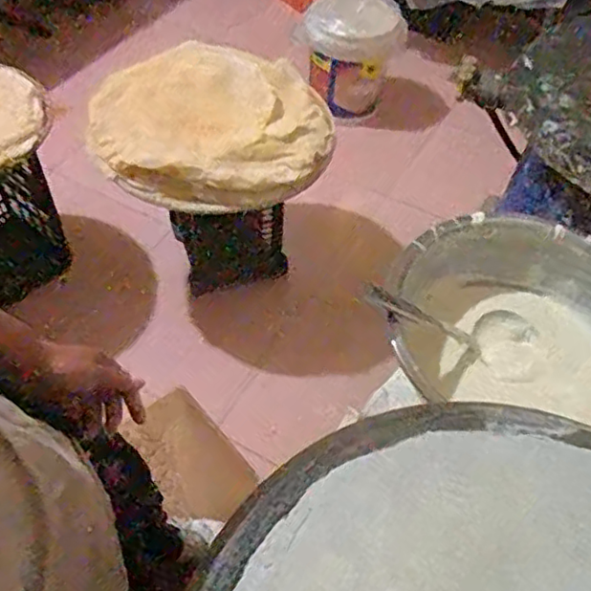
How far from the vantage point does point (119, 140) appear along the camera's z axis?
1387mm

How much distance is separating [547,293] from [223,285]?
3.328 feet

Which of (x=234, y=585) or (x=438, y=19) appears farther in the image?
(x=438, y=19)

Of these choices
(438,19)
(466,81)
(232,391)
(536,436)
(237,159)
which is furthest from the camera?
(438,19)

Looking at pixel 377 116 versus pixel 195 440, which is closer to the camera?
pixel 195 440

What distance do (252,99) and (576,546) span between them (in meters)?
1.207

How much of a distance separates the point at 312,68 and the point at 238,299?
0.996 metres

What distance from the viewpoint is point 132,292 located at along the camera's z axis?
67.11 inches

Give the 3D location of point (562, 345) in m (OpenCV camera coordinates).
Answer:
(0.424, 0.080, 0.995)

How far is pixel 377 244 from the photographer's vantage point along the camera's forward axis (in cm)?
198.9

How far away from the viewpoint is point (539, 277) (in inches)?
40.93

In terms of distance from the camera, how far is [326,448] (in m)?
0.574

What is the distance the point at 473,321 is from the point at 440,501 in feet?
1.641

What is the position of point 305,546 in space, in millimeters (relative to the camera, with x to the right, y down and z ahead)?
(8, 205, 513)

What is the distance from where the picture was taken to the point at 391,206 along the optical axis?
247.3cm

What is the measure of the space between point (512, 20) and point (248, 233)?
1.071 meters

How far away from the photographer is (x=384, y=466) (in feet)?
1.849

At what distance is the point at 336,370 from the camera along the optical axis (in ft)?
5.554

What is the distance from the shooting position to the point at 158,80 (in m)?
1.456

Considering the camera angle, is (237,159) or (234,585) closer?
(234,585)

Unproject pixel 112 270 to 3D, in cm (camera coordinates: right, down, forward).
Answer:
(-50.0, -6.9, 171.2)

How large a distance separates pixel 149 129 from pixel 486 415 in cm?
105.9

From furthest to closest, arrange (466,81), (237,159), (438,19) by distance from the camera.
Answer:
(438,19) > (237,159) > (466,81)
